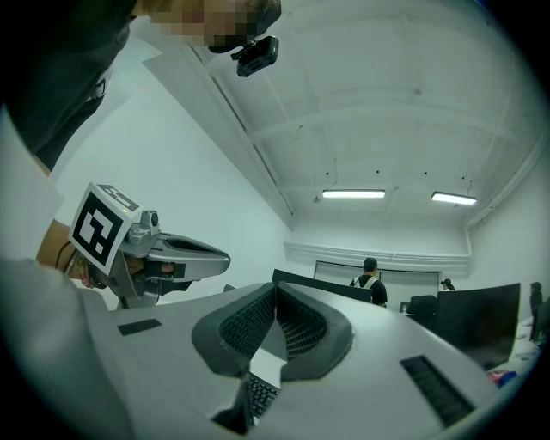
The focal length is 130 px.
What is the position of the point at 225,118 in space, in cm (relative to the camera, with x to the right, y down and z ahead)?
(-91.3, -175.3, 185.5)

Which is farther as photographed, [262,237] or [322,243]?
[322,243]

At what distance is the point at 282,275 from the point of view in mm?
794

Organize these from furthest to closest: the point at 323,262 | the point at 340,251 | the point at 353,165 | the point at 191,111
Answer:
1. the point at 323,262
2. the point at 340,251
3. the point at 353,165
4. the point at 191,111

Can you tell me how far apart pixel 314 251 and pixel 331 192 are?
164.8 centimetres

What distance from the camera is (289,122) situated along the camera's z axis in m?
1.741

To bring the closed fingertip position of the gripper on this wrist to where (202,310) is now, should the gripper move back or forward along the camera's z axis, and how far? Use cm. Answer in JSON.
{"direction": "back", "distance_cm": 4.4}

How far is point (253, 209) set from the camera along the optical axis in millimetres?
2441

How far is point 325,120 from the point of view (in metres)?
1.622

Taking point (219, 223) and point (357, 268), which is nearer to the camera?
point (219, 223)

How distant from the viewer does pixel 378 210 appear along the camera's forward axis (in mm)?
2831

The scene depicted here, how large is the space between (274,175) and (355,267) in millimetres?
3161

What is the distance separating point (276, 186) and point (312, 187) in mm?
907

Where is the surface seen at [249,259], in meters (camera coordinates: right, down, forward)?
(-0.504, 0.754, 2.252)

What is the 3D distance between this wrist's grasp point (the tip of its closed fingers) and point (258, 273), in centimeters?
259.7

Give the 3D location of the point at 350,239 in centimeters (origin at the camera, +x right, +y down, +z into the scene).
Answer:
(182.3, 54.6, 296.6)

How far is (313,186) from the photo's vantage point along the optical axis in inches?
113.19

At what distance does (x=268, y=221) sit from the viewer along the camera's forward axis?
9.448ft

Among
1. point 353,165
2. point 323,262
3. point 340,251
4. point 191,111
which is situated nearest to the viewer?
point 191,111

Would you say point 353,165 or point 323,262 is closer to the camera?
point 353,165

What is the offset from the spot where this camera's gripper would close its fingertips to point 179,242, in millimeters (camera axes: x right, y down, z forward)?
(-155, -11, 75)

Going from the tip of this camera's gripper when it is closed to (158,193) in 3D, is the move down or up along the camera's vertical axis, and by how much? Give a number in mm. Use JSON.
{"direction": "up", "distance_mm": 301}

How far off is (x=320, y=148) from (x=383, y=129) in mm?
1140

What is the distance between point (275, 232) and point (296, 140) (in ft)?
6.817

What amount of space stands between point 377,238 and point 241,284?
10.361 feet

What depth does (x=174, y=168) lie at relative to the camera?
119.2 centimetres

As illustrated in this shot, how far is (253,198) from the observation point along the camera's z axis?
248.0 centimetres
